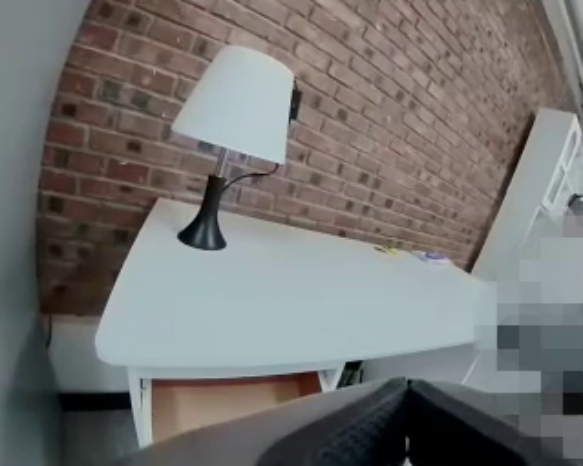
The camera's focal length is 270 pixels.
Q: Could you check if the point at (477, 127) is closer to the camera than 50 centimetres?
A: nope
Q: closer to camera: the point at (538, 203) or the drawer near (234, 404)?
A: The drawer near (234, 404), it seems.
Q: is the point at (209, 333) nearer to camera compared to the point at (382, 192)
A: yep
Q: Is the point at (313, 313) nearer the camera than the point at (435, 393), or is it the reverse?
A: The point at (435, 393), by the look of it.
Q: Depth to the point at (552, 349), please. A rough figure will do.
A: Close to 7 centimetres.
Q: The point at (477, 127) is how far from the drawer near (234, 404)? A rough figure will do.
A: That's roughly 157 centimetres.
